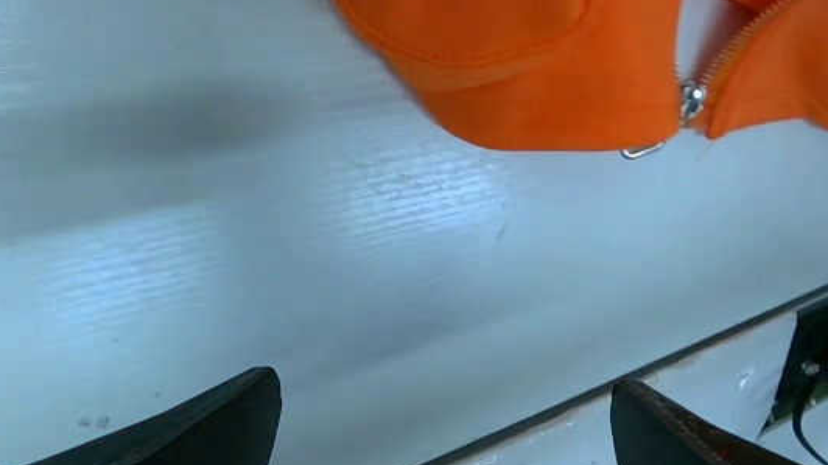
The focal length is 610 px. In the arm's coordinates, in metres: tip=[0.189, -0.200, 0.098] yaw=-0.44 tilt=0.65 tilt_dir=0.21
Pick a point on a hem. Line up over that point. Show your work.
Hem: at (498, 47)
Where the gripper would land: (321, 257)
Gap right in the image ≈ 0.047 m
Gap up in the image ≈ 0.070 m
Image right, in the arm's axes = (cos(yaw), sin(yaw)) = (cos(-0.44), sin(-0.44)) = (0.905, -0.426)
Image up, in the arm's axes = (-sin(yaw), cos(yaw)) = (0.426, 0.905)
Move = gap right · image right + gap up · image up = 0.047 · (0.905, -0.426) + 0.070 · (0.426, 0.905) = (0.072, 0.043) m
Goal = tip + move = (0.189, -0.200) + (0.072, 0.043) = (0.261, -0.157) m
Distance to move = √(0.072² + 0.043²) = 0.084 m
Already lined up (within 0.02 m)? 0.084 ≥ 0.02, so no
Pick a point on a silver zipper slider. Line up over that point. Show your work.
Silver zipper slider: at (690, 98)
Where the gripper would land: (321, 257)
Gap right in the image ≈ 0.158 m
Gap up in the image ≈ 0.044 m
Image right, in the arm's axes = (cos(yaw), sin(yaw)) = (cos(-0.44), sin(-0.44)) = (0.905, -0.426)
Image up, in the arm's axes = (-sin(yaw), cos(yaw)) = (0.426, 0.905)
Move = gap right · image right + gap up · image up = 0.158 · (0.905, -0.426) + 0.044 · (0.426, 0.905) = (0.162, -0.027) m
Goal = tip + move = (0.189, -0.200) + (0.162, -0.027) = (0.351, -0.227) m
Distance to move = √(0.162² + (-0.027)²) = 0.164 m
Already lined up (within 0.02 m)? 0.164 ≥ 0.02, so no
